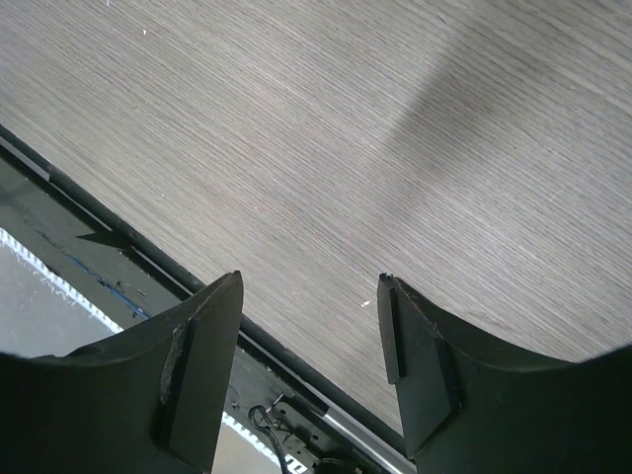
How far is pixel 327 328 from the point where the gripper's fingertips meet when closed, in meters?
0.182

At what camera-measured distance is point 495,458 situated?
62mm

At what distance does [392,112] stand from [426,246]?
8.8 centimetres

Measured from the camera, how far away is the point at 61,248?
0.426 metres

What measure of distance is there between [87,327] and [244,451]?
0.248 meters

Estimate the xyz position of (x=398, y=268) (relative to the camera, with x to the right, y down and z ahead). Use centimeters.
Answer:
(5.6, 2.2, 26.9)

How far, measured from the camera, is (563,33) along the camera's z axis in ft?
0.588

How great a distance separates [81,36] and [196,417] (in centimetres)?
31.7

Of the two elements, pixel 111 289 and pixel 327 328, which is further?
pixel 111 289

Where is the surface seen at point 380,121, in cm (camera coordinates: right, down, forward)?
(3.8, -6.8, 23.1)

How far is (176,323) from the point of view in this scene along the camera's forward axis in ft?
0.301

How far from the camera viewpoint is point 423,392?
0.296 ft

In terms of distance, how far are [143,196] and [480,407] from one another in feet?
1.114

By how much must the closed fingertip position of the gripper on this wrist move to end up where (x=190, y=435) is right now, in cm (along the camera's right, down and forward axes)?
(-2.7, 2.9, -5.9)

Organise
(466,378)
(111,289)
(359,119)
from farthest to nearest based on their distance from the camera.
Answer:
(111,289) > (359,119) > (466,378)

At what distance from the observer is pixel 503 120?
20.5 centimetres

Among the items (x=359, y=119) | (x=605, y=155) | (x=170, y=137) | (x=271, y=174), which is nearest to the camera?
(x=605, y=155)

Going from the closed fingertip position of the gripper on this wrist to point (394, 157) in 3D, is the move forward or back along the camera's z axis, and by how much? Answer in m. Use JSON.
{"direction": "forward", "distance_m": 0.087}

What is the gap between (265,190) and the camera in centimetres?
28.6

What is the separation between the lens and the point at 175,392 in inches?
3.16

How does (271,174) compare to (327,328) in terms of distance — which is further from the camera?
(327,328)

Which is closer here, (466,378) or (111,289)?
(466,378)

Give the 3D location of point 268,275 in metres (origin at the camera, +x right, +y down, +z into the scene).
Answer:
(-0.041, 0.032, 0.322)

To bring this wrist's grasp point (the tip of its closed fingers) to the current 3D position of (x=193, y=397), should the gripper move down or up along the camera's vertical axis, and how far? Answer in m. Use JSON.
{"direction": "down", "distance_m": 0.020}

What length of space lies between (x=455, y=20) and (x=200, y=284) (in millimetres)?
310

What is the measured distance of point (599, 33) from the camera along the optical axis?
174mm

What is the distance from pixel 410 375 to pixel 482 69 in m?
0.168
